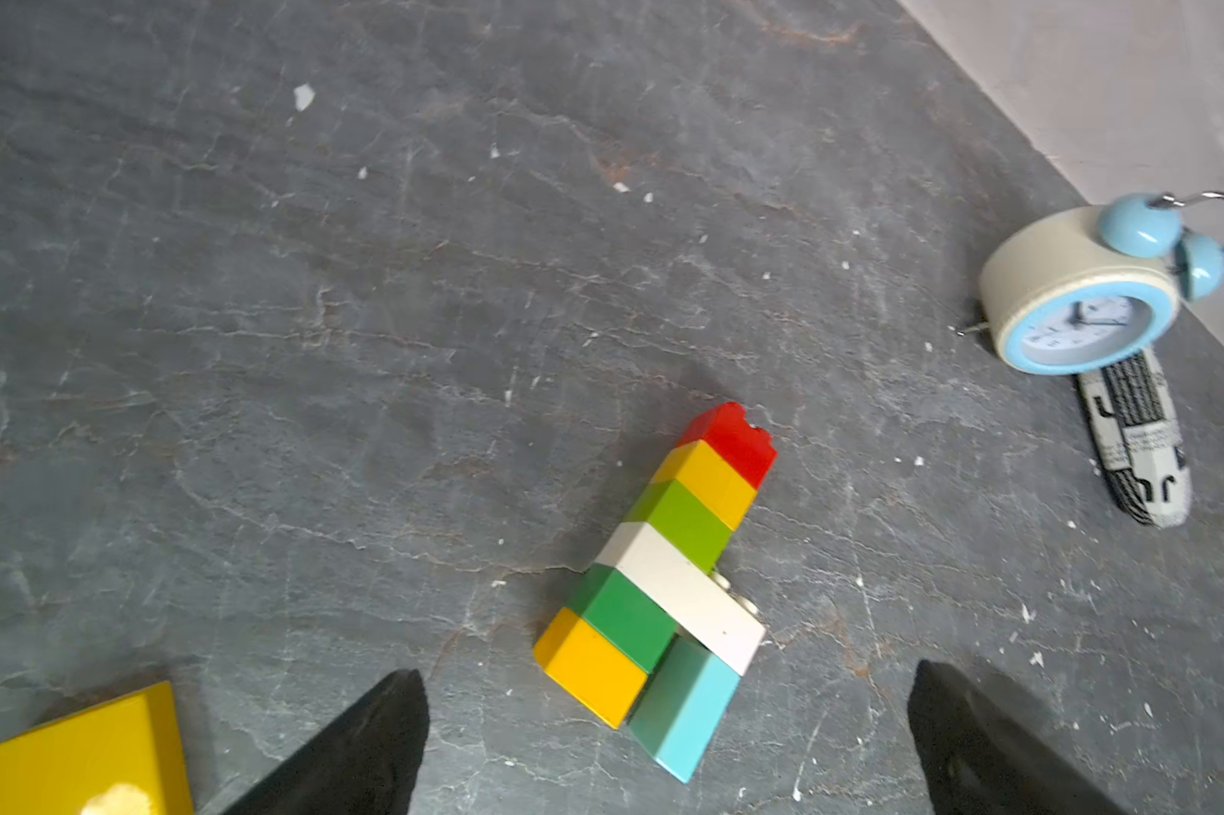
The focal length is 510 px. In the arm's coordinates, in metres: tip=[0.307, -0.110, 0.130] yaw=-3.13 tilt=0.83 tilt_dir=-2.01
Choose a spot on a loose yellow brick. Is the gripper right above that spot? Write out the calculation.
Loose yellow brick: pixel (87, 782)
Going straight down, the gripper lands at: (561, 639)
Error right in the picture ~ -0.119 m
Error up in the picture ~ -0.029 m
Picture right, in the arm's axes = (cos(yaw), sin(yaw)) = (cos(-3.13), sin(-3.13)) = (-1.000, -0.012)
Picture up, in the arm's axes = (-sin(yaw), cos(yaw)) = (0.012, -1.000)
Move = error right * picture right + error up * picture up = -0.119 * (-1.000, -0.012) + (-0.029) * (0.012, -1.000) = (0.119, 0.030) m
Goal = tip + move = (0.307, -0.110) + (0.119, 0.030) = (0.426, -0.080) m
Length of the move = sqrt(0.119**2 + 0.030**2) = 0.123 m
Lined up (within 0.02 m)? 0.123 >= 0.02, so no
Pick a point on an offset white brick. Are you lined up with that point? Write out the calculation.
Offset white brick: pixel (685, 601)
Going straight down, the gripper lands at: (561, 639)
Error right in the picture ~ 0.044 m
Error up in the picture ~ 0.010 m
Picture right, in the arm's axes = (cos(yaw), sin(yaw)) = (cos(-3.13), sin(-3.13)) = (-1.000, -0.012)
Picture up, in the arm's axes = (-sin(yaw), cos(yaw)) = (0.012, -1.000)
Move = error right * picture right + error up * picture up = 0.044 * (-1.000, -0.012) + 0.010 * (0.012, -1.000) = (-0.044, -0.011) m
Goal = tip + move = (0.307, -0.110) + (-0.044, -0.011) = (0.263, -0.121) m
Length of the move = sqrt((-0.044)**2 + (-0.011)**2) = 0.045 m
Lined up (within 0.02 m)? 0.045 >= 0.02, so no
